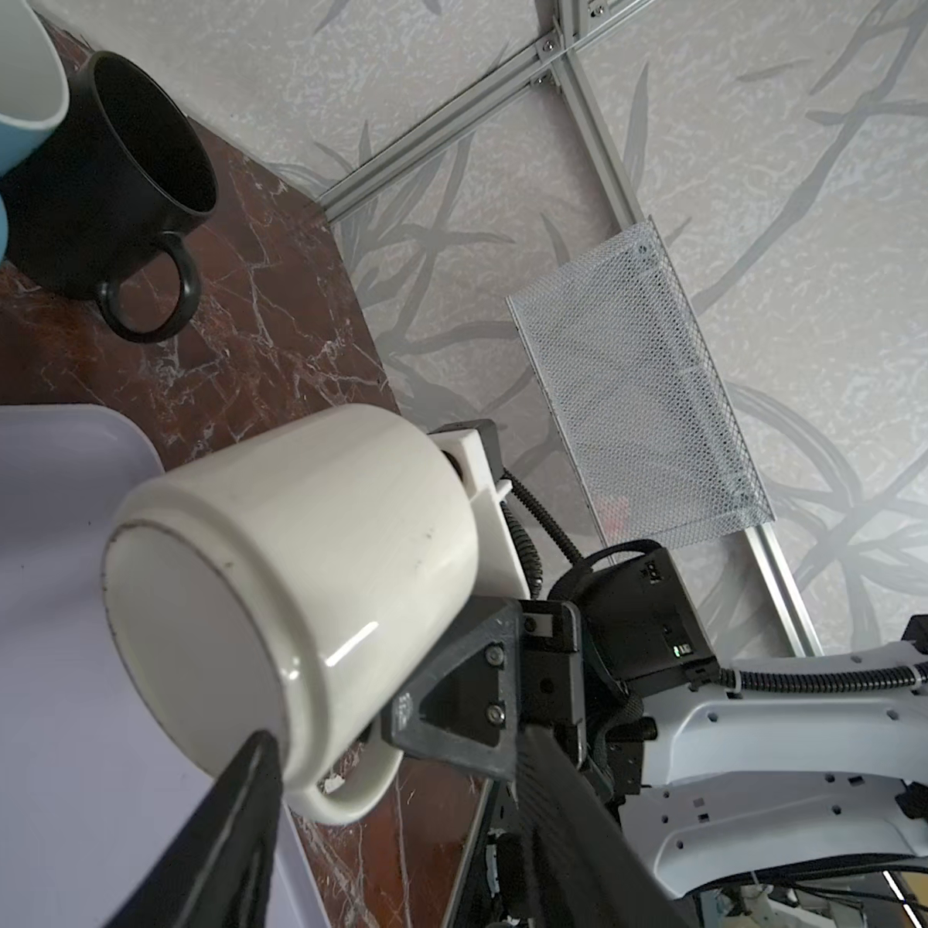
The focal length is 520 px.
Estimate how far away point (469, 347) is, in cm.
77.7
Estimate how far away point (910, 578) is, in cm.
62.2
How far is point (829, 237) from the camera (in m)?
0.616
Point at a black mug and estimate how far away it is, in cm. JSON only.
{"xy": [110, 195], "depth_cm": 25.9}
